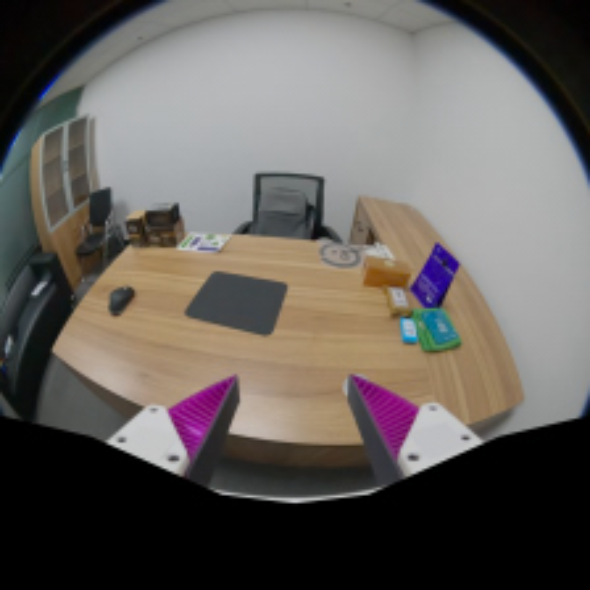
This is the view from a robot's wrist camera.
- pixel 272,396 range from camera: 44.7 cm
- dark grey mouse mat visible: yes
- pixel 154,175 / the black office chair at 285,204 distance: 157.1 cm
- closer: pixel 119,322 or pixel 246,217: pixel 119,322
